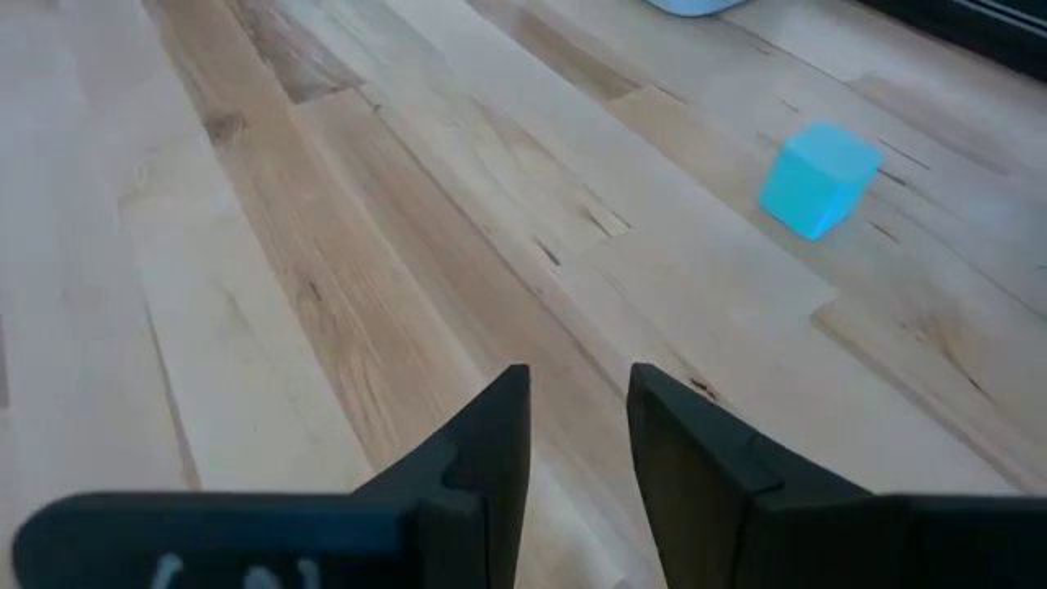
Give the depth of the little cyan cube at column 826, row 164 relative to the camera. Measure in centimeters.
About 20.1cm
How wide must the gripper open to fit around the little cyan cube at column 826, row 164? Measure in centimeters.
About 3.7cm
